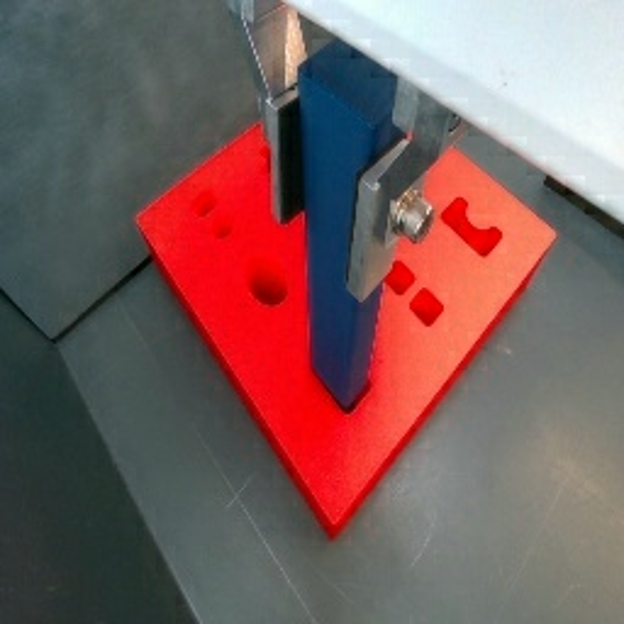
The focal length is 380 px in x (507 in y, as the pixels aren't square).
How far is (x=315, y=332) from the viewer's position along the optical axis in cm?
21.2

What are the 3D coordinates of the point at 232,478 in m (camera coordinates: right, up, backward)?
(-0.050, -0.086, -0.267)

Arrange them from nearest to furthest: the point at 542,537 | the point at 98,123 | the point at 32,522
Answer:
1. the point at 32,522
2. the point at 542,537
3. the point at 98,123

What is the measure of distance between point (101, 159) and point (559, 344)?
1.278ft

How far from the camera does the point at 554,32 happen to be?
61 millimetres

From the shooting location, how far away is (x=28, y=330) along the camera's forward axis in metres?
0.293

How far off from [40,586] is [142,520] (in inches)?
3.66

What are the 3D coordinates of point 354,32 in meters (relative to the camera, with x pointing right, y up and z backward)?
(0.011, 0.046, -0.082)

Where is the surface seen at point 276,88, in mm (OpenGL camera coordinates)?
(-10, 59, -132)

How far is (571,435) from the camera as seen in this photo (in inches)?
10.65

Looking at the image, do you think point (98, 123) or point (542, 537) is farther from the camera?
point (98, 123)

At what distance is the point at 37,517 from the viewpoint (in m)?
0.187

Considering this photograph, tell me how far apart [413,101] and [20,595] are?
7.89 inches

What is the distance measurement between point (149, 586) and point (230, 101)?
1.015 ft

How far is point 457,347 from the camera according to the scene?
24.6 centimetres

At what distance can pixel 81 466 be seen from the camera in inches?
9.50

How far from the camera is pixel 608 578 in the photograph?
0.770ft

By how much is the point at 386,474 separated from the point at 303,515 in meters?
0.061

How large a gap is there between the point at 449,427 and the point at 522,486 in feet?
0.177

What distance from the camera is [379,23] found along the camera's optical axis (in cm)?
7.7

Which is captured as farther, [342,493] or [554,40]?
[342,493]

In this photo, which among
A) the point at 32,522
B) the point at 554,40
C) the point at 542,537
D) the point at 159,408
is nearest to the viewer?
the point at 554,40

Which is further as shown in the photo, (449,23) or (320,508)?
(320,508)
